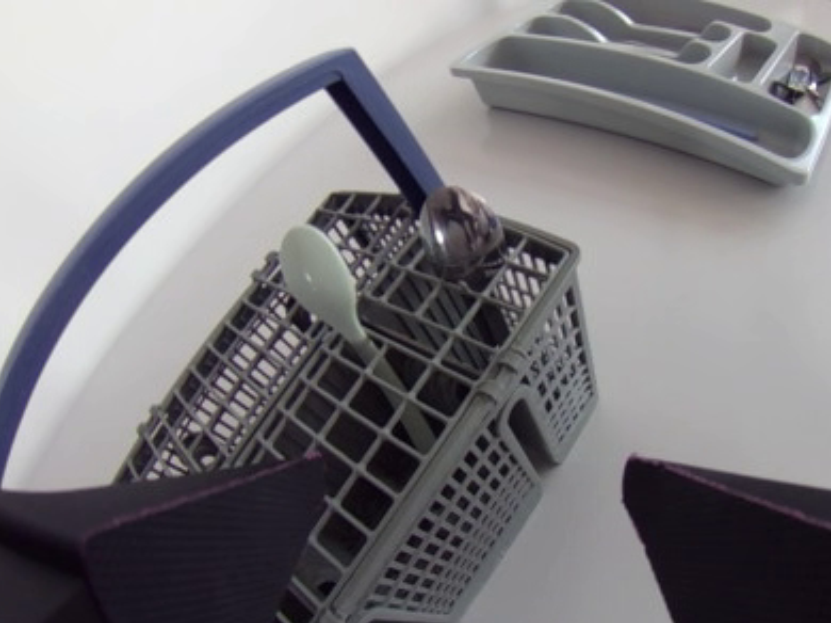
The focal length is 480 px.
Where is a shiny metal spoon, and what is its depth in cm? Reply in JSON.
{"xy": [457, 222], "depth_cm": 16.6}
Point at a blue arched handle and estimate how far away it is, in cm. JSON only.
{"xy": [143, 197], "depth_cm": 10.8}
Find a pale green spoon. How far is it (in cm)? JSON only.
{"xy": [320, 280], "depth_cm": 15.4}
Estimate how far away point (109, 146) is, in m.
0.409
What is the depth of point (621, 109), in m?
0.344
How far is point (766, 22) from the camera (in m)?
0.377
